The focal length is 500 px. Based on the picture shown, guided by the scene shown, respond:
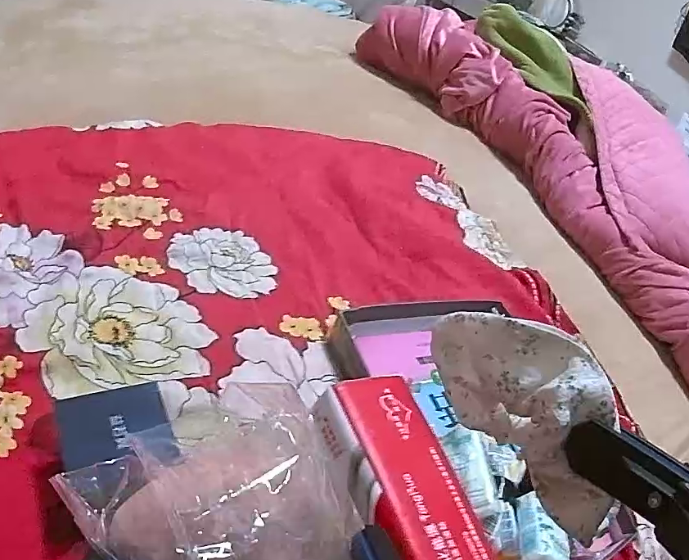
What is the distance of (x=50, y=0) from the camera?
1163 mm

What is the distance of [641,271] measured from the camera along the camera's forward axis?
76.2cm

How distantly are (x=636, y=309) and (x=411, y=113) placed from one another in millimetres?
600

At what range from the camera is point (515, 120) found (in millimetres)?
1010

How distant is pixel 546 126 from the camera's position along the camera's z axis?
96.2 cm

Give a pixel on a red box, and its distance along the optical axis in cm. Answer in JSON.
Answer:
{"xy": [422, 480], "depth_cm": 29.1}

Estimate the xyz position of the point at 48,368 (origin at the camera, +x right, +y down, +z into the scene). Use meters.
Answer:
(-0.230, 0.061, 0.340)

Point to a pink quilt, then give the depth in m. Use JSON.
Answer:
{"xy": [617, 185], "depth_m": 0.896}

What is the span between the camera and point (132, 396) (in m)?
0.29

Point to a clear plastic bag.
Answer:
(240, 555)

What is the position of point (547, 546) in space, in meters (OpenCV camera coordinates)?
(0.158, 0.179, 0.309)

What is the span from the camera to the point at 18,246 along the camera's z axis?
43.2 centimetres

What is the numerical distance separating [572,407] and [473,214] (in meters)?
0.60

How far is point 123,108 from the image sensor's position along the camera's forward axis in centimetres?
69.9

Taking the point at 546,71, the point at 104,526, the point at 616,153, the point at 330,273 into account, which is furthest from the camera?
the point at 546,71

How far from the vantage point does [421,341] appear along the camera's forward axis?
0.51 m

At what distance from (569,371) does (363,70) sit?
119.5 cm

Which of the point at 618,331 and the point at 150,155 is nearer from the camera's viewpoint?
the point at 150,155

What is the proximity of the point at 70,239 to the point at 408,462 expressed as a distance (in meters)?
0.39

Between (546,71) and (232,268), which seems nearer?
(232,268)

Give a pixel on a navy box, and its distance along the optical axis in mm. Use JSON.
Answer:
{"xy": [110, 426], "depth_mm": 272}
